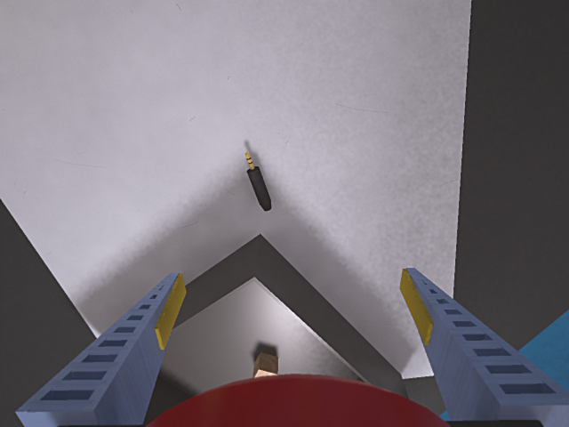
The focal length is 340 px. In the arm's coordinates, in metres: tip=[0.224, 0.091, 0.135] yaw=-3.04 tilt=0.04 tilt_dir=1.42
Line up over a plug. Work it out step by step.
Plug: pixel (258, 184)
Where the gripper would land: (291, 172)
Gap right in the picture ≈ -0.026 m
Gap up in the picture ≈ -0.005 m
Picture right, in the arm's axes = (cos(yaw), sin(yaw)) = (cos(-3.04), sin(-3.04)) = (-0.995, -0.101)
Picture up, in the arm's axes = (-sin(yaw), cos(yaw)) = (0.101, -0.995)
Move = gap right * picture right + gap up * picture up = -0.026 * (-0.995, -0.101) + (-0.005) * (0.101, -0.995) = (0.025, 0.008) m
New position = tip + move = (0.224, 0.091) + (0.025, 0.008) = (0.249, 0.099) m
Length of the move = sqrt(0.025^2 + 0.008^2) = 0.026 m
Lined up to begin with (within 0.02 m)? 0.026 >= 0.02, so no
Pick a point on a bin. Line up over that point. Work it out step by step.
Bin: pixel (259, 330)
Where the gripper would land: (291, 172)
Gap right in the picture ≈ -0.036 m
Gap up in the picture ≈ -0.175 m
Picture right, in the arm's axes = (cos(yaw), sin(yaw)) = (cos(-3.04), sin(-3.04)) = (-0.995, -0.101)
Picture up, in the arm's axes = (-sin(yaw), cos(yaw)) = (0.101, -0.995)
Move = gap right * picture right + gap up * picture up = -0.036 * (-0.995, -0.101) + (-0.175) * (0.101, -0.995) = (0.018, 0.178) m
New position = tip + move = (0.224, 0.091) + (0.018, 0.178) = (0.242, 0.269) m
Length of the move = sqrt(0.018^2 + 0.178^2) = 0.179 m
Lined up to begin with (within 0.02 m)? 0.179 >= 0.02, so no
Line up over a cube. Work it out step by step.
Cube: pixel (266, 366)
Where the gripper would land: (291, 172)
Gap right in the picture ≈ -0.030 m
Gap up in the picture ≈ -0.212 m
Picture right, in the arm's axes = (cos(yaw), sin(yaw)) = (cos(-3.04), sin(-3.04)) = (-0.995, -0.101)
Picture up, in the arm's axes = (-sin(yaw), cos(yaw)) = (0.101, -0.995)
Move = gap right * picture right + gap up * picture up = -0.030 * (-0.995, -0.101) + (-0.212) * (0.101, -0.995) = (0.008, 0.214) m
New position = tip + move = (0.224, 0.091) + (0.008, 0.214) = (0.232, 0.305) m
Length of the move = sqrt(0.008^2 + 0.214^2) = 0.214 m
Lined up to begin with (within 0.02 m)? 0.214 >= 0.02, so no
